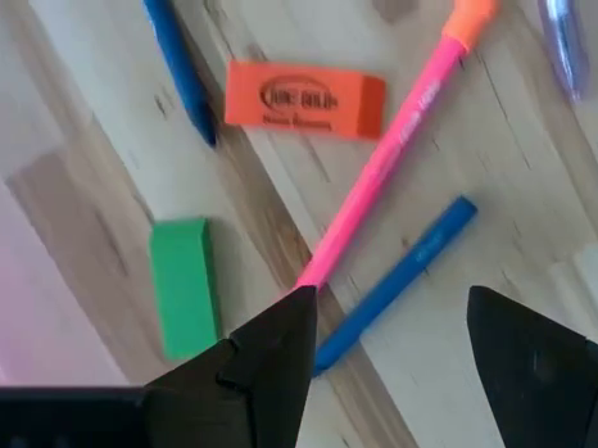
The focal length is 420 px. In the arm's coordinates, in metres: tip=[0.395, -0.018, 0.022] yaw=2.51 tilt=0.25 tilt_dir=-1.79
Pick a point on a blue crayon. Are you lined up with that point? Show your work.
Blue crayon: pixel (390, 283)
Spot straight below the gripper: (401, 282)
Gap right in the image ≈ -0.003 m
Gap up in the image ≈ -0.001 m
Image right, in the arm's axes = (cos(yaw), sin(yaw)) = (cos(2.51), sin(2.51)) = (-0.807, 0.590)
Image up, in the arm's axes = (-sin(yaw), cos(yaw)) = (-0.590, -0.807)
Move = gap right × image right + gap up × image up = -0.003 × (-0.807, 0.590) + (-0.001) × (-0.590, -0.807) = (0.003, -0.001) m
Target = tip + move = (0.395, -0.018) + (0.003, -0.001) = (0.398, -0.019) m
Distance to move = √(0.003² + (-0.001)²) = 0.003 m
Lined up (within 0.02 m)? 0.003 < 0.02, so yes
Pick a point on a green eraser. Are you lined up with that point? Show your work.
Green eraser: pixel (185, 285)
Spot straight below the gripper: (401, 282)
Gap right in the image ≈ -0.075 m
Gap up in the image ≈ -0.003 m
Image right, in the arm's axes = (cos(yaw), sin(yaw)) = (cos(2.51), sin(2.51)) = (-0.807, 0.590)
Image up, in the arm's axes = (-sin(yaw), cos(yaw)) = (-0.590, -0.807)
Move = gap right × image right + gap up × image up = -0.075 × (-0.807, 0.590) + (-0.003) × (-0.590, -0.807) = (0.062, -0.042) m
Target = tip + move = (0.395, -0.018) + (0.062, -0.042) = (0.457, -0.060) m
Distance to move = √(0.062² + (-0.042)²) = 0.075 m
Lined up (within 0.02 m)? 0.075 ≥ 0.02, so no
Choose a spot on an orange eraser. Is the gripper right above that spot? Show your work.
Orange eraser: pixel (304, 99)
Spot straight below the gripper: (401, 282)
Gap right in the image ≈ -0.030 m
Gap up in the image ≈ 0.058 m
Image right, in the arm's axes = (cos(yaw), sin(yaw)) = (cos(2.51), sin(2.51)) = (-0.807, 0.590)
Image up, in the arm's axes = (-sin(yaw), cos(yaw)) = (-0.590, -0.807)
Move = gap right × image right + gap up × image up = -0.030 × (-0.807, 0.590) + 0.058 × (-0.590, -0.807) = (-0.010, -0.065) m
Target = tip + move = (0.395, -0.018) + (-0.010, -0.065) = (0.385, -0.083) m
Distance to move = √((-0.010)² + (-0.065)²) = 0.066 m
Lined up (within 0.02 m)? 0.066 ≥ 0.02, so no
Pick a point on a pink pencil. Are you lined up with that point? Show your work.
Pink pencil: pixel (385, 141)
Spot straight below the gripper: (401, 282)
Gap right in the image ≈ -0.006 m
Gap up in the image ≈ 0.045 m
Image right, in the arm's axes = (cos(yaw), sin(yaw)) = (cos(2.51), sin(2.51)) = (-0.807, 0.590)
Image up, in the arm's axes = (-sin(yaw), cos(yaw)) = (-0.590, -0.807)
Move = gap right × image right + gap up × image up = -0.006 × (-0.807, 0.590) + 0.045 × (-0.590, -0.807) = (-0.022, -0.040) m
Target = tip + move = (0.395, -0.018) + (-0.022, -0.040) = (0.373, -0.058) m
Distance to move = √((-0.022)² + (-0.040)²) = 0.046 m
Lined up (within 0.02 m)? 0.046 ≥ 0.02, so no
